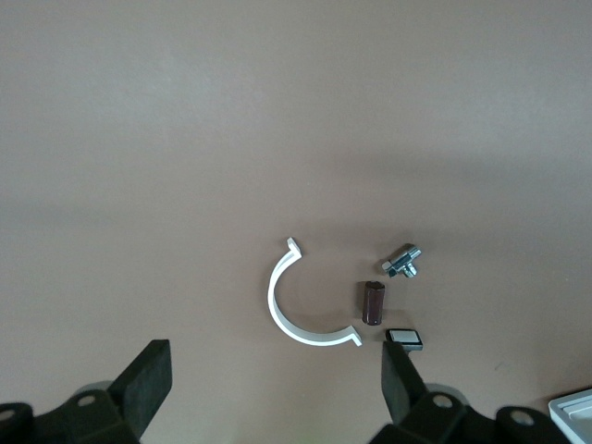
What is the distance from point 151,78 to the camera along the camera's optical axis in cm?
46.7

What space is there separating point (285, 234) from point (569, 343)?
1.636 ft

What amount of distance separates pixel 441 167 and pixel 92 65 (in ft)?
1.60

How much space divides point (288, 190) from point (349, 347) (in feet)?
0.90

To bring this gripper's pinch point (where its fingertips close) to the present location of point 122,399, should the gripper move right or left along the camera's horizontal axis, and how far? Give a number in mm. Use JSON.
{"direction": "left", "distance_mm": 46}

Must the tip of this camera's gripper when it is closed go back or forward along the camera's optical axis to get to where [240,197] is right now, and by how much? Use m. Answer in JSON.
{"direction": "forward", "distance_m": 0.347}

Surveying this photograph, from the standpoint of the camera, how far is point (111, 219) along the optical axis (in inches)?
20.41

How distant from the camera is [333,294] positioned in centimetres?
55.3

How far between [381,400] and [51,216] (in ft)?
1.96

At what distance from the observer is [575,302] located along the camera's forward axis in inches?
22.08

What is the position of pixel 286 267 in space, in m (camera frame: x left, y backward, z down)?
(0.018, -0.522, 0.061)

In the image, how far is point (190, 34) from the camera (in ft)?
1.49

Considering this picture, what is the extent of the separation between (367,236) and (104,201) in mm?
384

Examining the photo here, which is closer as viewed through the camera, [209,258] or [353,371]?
[209,258]

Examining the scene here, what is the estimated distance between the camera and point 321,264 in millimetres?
539

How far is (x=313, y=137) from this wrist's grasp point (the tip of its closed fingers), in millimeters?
374

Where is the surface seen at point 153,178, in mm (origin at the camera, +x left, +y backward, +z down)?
(205, -503, -66)

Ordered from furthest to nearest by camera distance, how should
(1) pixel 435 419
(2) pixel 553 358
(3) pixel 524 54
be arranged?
(2) pixel 553 358, (3) pixel 524 54, (1) pixel 435 419

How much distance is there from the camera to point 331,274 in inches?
21.40

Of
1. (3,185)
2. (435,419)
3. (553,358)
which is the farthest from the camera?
(553,358)

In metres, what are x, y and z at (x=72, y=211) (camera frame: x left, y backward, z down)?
(0.327, -0.514, -0.021)

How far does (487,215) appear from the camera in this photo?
521 millimetres

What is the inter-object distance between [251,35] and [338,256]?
1.059ft

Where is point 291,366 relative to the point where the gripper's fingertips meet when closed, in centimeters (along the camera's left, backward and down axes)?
(0.1, -42.3, 16.9)

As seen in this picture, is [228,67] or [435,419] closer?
[435,419]

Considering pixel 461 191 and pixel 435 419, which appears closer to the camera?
pixel 435 419

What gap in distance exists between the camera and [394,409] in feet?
0.42
